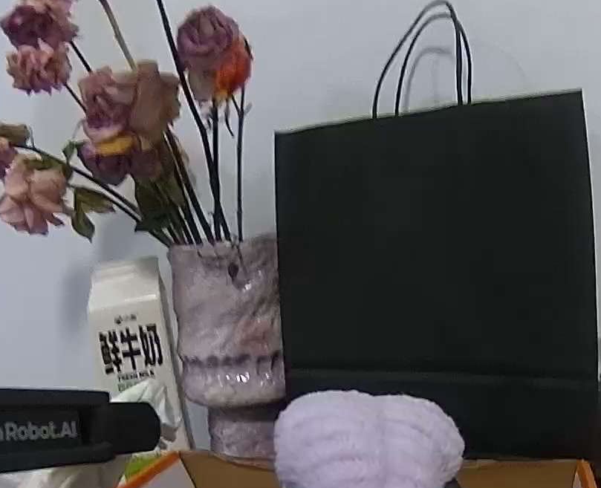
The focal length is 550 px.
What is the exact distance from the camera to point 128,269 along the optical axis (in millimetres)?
520

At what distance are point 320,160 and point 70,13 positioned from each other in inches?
9.64

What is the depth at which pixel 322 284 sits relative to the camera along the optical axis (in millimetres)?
440

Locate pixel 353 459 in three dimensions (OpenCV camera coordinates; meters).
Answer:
(0.011, 0.045, 0.110)

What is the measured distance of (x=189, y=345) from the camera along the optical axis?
48.6cm

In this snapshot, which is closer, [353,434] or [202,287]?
[353,434]

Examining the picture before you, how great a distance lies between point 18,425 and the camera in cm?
11.2

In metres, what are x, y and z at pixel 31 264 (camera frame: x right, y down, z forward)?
(-0.432, 0.015, 0.814)

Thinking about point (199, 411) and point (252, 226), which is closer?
point (199, 411)

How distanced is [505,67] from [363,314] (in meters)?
0.259

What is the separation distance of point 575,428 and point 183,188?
14.60 inches

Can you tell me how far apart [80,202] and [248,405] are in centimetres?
24.6

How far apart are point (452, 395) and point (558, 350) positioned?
0.088 m

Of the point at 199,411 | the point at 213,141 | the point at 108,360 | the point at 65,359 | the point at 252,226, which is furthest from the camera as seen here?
the point at 65,359

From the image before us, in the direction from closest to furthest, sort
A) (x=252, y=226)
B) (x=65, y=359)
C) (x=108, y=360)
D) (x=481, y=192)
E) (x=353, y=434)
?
(x=353, y=434), (x=481, y=192), (x=108, y=360), (x=252, y=226), (x=65, y=359)

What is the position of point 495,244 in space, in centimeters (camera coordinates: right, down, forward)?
(13.3, -0.2, 36.4)

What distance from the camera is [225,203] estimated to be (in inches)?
21.91

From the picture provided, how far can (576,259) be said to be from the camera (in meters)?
0.330

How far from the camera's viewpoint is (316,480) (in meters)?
0.108

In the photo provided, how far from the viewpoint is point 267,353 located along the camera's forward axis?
47.3cm

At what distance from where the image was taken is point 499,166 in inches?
14.16

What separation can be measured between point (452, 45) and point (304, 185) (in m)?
0.198

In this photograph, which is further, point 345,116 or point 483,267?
point 345,116
